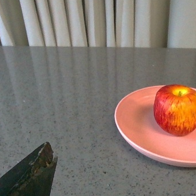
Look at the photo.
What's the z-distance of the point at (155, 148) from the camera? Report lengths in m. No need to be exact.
around 0.31 m

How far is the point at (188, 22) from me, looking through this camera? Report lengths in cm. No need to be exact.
around 66 cm

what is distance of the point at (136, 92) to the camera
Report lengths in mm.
around 403 mm

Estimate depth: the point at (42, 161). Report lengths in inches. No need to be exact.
around 4 in

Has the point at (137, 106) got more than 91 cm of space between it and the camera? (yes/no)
no

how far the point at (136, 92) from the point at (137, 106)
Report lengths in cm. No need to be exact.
around 3 cm

